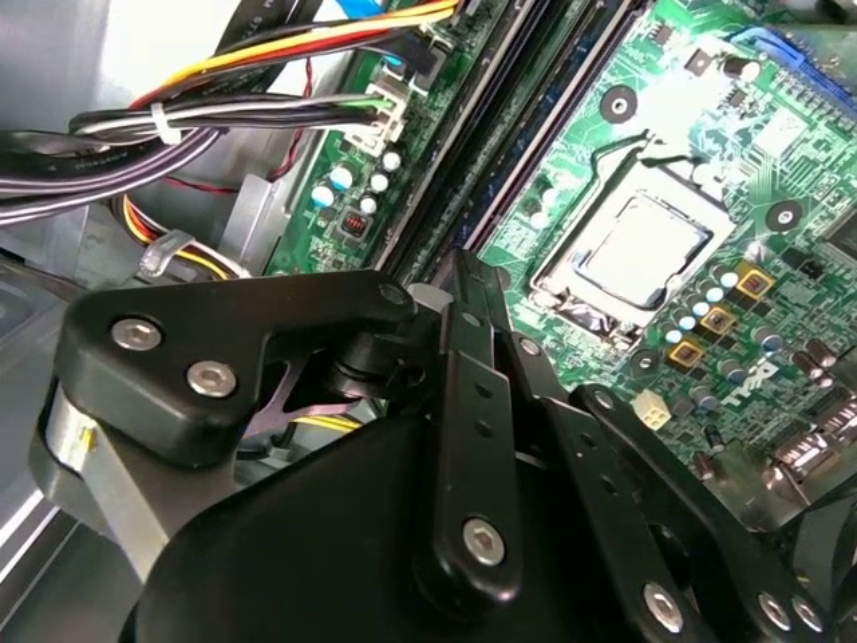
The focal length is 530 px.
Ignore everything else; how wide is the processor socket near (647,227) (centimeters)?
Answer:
5.2cm
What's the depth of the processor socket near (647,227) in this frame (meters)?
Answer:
0.189m
